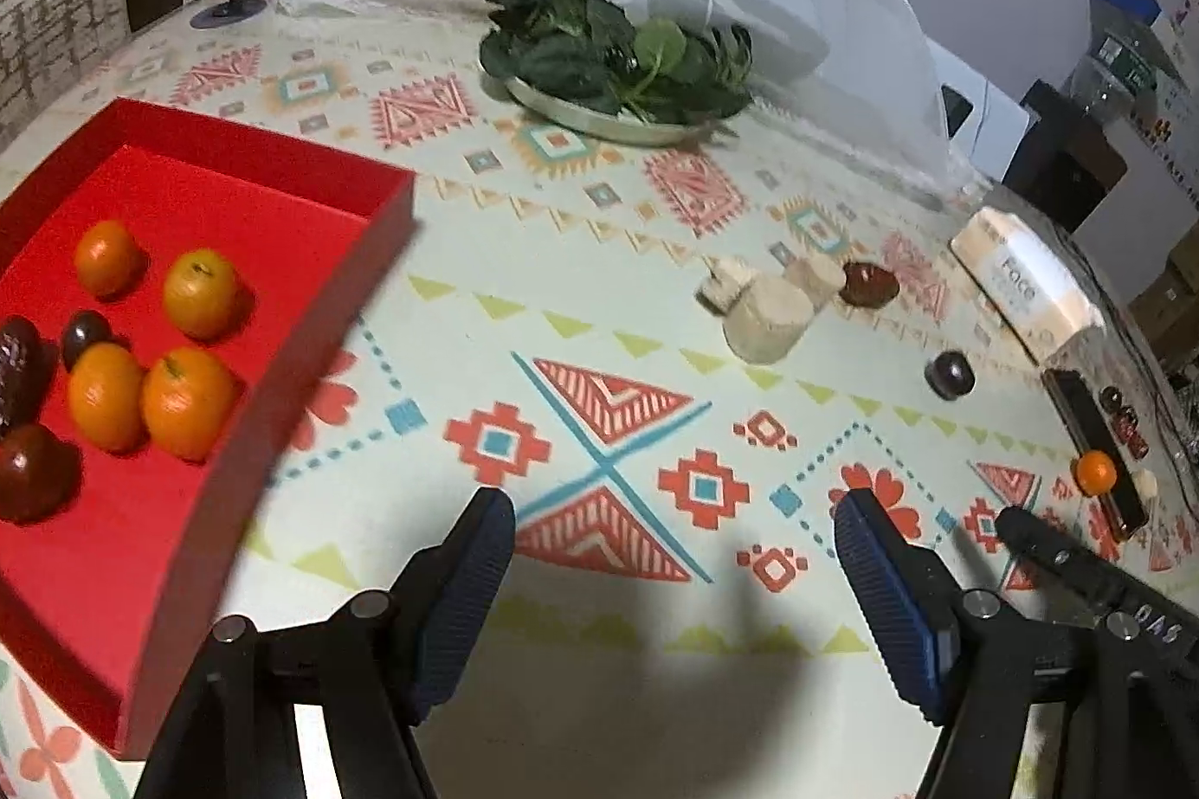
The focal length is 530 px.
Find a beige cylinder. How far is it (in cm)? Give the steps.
Location: (771, 313)
Edge pixels: (741, 358), (792, 284)
Span in pixels = √((792 - 741)² + (358 - 284)²) = 90 px
True span ≈ 4.2 cm
Depth = focal length × true span / span in pixels = 530 × 4.2 / 90 = 24.7 cm
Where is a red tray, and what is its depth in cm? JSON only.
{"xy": [314, 223], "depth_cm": 19.5}
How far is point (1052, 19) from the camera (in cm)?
107.9
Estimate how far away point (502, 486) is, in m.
0.17
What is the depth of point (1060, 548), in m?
0.17
